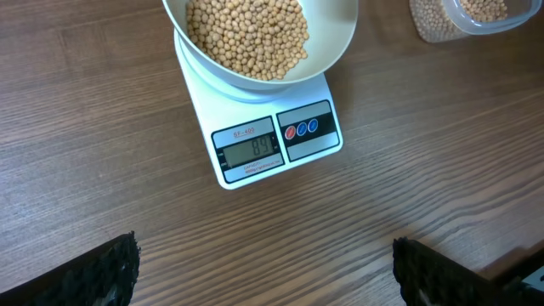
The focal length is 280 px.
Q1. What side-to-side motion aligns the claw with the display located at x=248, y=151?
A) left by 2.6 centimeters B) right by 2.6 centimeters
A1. A

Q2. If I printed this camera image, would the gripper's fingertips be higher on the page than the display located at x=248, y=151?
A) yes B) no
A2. B

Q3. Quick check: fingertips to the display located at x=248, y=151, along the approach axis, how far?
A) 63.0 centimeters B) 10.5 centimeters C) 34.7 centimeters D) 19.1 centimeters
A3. D

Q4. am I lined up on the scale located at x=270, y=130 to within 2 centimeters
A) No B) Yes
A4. A

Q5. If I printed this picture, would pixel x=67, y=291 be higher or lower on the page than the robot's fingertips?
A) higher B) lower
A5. B

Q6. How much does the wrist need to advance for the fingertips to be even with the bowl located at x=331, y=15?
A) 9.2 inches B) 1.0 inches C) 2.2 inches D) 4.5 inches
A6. A

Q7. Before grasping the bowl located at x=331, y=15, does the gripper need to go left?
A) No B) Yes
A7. A

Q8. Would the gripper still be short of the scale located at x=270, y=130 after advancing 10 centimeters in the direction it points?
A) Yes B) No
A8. A

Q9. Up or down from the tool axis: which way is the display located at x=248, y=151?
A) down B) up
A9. A

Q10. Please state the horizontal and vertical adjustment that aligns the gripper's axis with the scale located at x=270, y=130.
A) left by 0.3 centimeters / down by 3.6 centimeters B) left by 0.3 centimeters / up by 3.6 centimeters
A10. A

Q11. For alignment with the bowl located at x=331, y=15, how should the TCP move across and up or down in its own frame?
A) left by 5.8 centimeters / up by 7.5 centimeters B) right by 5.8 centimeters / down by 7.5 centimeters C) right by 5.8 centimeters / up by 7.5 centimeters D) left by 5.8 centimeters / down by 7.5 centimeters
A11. C

